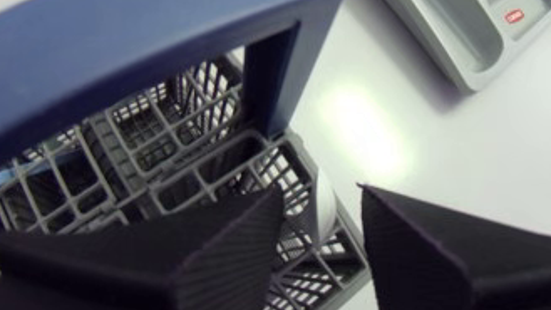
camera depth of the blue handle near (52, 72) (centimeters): 4
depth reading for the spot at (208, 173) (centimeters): 14
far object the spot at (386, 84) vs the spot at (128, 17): spot at (386, 84)
